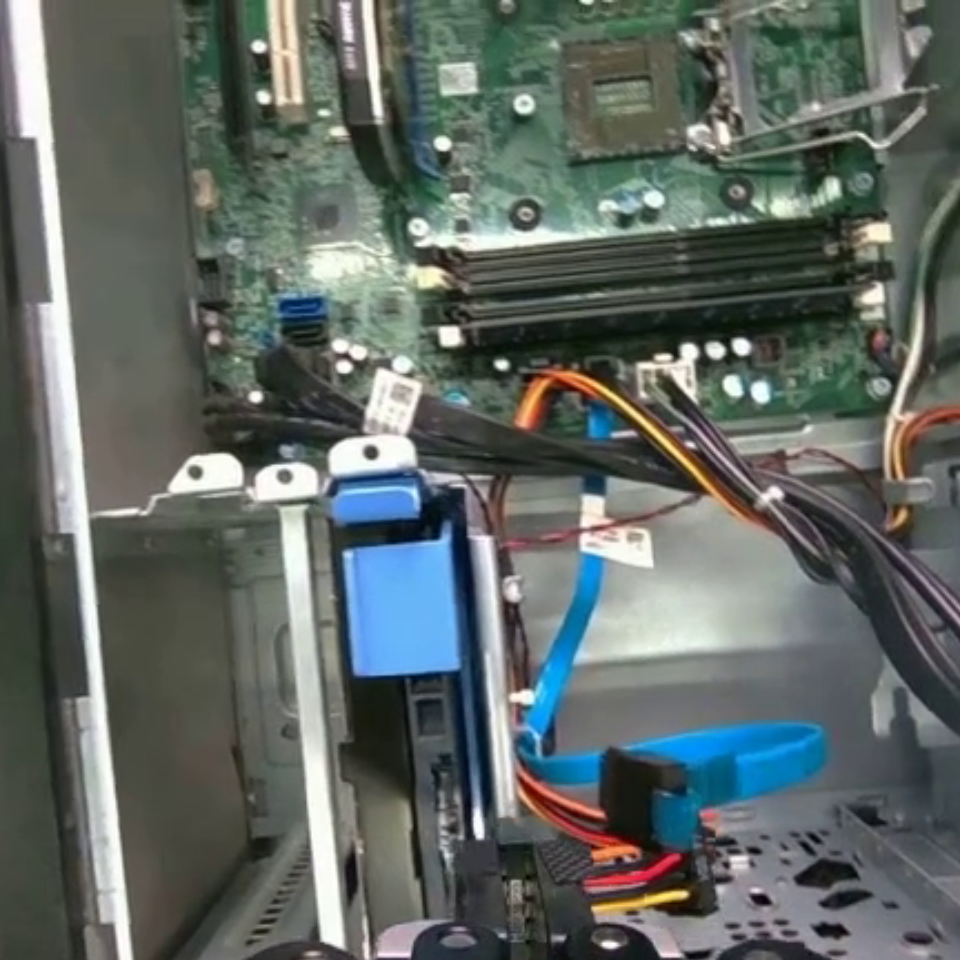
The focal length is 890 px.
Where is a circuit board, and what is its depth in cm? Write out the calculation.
Pixel: (552, 112)
Edge pixels: (194, 210), (878, 210)
Size in pixels = 878 - 194 = 684 px
True size ≈ 24.3 cm
Depth = focal length · true size / size in pixels = 890 · 24.3 / 684 = 31.6 cm
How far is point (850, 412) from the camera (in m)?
0.313
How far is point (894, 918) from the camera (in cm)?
24.6
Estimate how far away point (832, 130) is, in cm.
30.4
